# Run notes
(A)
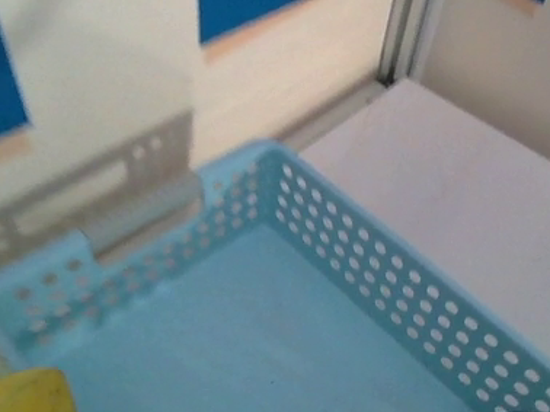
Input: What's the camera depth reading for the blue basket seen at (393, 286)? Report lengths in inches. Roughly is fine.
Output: 15 inches
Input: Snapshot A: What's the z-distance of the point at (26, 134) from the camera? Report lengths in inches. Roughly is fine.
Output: 14 inches
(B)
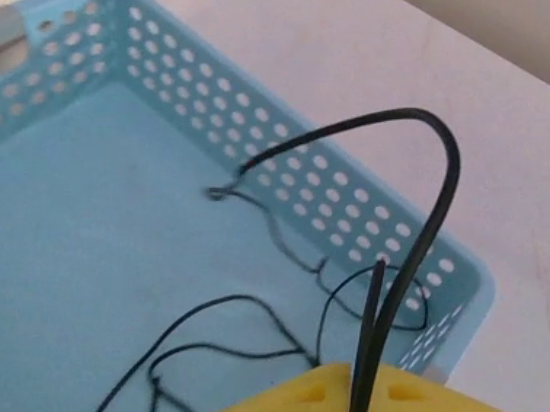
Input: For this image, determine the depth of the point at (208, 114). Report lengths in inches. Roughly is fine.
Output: 14 inches
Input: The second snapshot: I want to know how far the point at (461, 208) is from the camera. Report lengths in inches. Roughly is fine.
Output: 16 inches
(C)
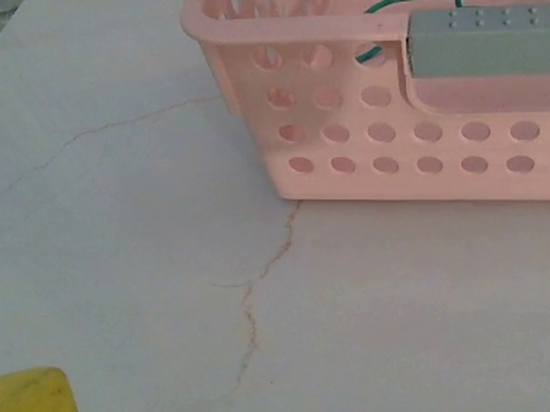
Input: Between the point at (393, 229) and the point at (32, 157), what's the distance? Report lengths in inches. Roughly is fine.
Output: 7 inches
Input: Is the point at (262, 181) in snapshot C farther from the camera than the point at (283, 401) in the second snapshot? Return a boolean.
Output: True
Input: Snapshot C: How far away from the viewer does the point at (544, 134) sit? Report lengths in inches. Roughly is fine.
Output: 6 inches
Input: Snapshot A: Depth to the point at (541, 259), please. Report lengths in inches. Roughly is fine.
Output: 18 inches
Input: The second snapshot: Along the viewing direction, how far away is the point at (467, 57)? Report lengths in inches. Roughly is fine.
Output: 20 inches
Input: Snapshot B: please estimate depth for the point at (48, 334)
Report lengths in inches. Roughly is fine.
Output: 12 inches
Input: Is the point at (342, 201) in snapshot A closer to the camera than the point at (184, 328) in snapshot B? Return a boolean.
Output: False
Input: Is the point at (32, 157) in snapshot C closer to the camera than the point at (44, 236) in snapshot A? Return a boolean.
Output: True
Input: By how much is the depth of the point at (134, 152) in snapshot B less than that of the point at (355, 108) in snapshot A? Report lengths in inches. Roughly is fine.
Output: 8 inches
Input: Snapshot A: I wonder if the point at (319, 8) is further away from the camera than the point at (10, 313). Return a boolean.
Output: True
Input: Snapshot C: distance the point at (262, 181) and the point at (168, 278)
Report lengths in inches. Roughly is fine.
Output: 2 inches
